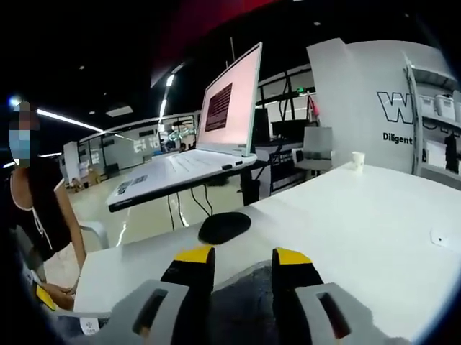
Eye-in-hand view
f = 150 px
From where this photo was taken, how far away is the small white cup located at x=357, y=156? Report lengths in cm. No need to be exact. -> Around 52 cm.
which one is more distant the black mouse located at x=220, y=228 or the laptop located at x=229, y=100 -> The laptop sits farther back.
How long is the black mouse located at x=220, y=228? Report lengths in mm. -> Roughly 96 mm at its longest.
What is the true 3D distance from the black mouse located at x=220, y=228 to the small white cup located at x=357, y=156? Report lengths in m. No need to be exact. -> 0.65 m
